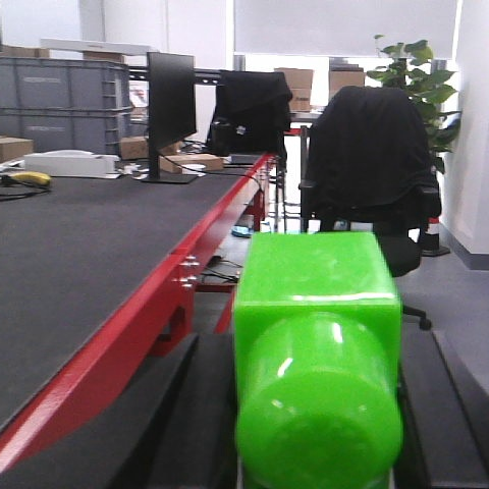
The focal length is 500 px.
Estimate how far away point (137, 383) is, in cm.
9.2
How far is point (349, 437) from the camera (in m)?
0.08
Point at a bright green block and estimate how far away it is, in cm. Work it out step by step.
Position in the image: (315, 295)
Opposite edges: (235, 361), (401, 359)
Apparent size = sqrt((401 - 235)**2 + (361 - 359)**2) = 166 px
Real size ~ 2.9 cm
Distance = focal length * real size / apparent size = 500 * 2.9 / 166 = 8.7 cm
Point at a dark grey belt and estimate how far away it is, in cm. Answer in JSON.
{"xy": [73, 246], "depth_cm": 113.2}
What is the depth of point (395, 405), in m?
0.08
